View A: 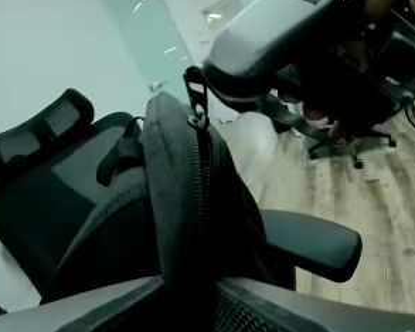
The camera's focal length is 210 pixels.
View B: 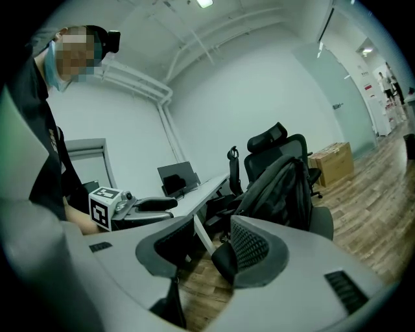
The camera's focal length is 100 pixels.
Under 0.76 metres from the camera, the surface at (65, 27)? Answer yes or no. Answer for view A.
No.
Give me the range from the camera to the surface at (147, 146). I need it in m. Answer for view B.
1.39 metres.
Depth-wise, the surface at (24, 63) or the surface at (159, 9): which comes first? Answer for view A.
The surface at (24, 63).
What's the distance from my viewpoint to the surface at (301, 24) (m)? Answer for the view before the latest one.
0.08 metres.
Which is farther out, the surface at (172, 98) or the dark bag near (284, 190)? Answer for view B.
The surface at (172, 98).
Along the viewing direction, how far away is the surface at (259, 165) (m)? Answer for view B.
0.77 metres.
